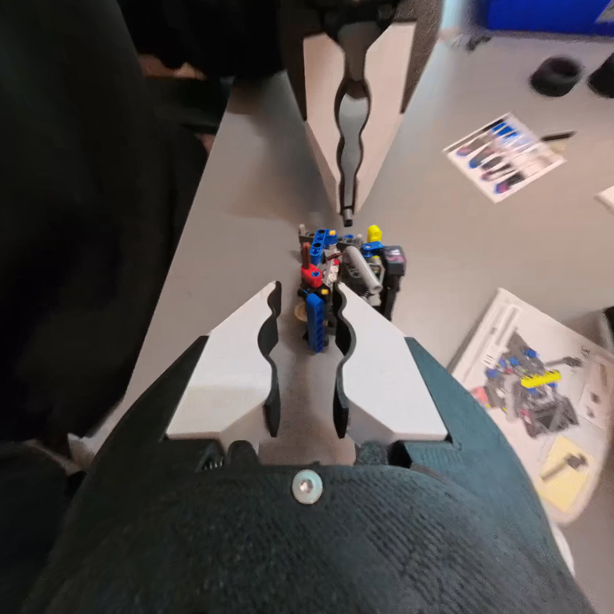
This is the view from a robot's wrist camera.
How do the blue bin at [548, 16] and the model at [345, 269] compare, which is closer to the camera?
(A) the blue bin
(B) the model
B
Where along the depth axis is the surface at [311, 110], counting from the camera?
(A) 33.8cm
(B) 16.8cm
B
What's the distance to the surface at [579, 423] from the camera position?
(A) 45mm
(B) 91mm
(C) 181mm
C
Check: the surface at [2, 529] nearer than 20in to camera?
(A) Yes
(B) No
A
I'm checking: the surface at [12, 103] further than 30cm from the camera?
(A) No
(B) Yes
A
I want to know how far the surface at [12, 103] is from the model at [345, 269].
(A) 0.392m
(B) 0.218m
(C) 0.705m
B
